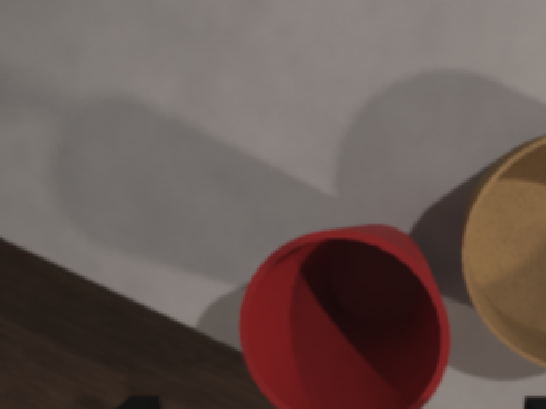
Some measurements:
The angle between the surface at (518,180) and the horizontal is 0 degrees.
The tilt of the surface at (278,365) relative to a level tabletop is 83 degrees.
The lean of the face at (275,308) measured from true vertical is 7 degrees.
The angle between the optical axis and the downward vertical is 19 degrees.
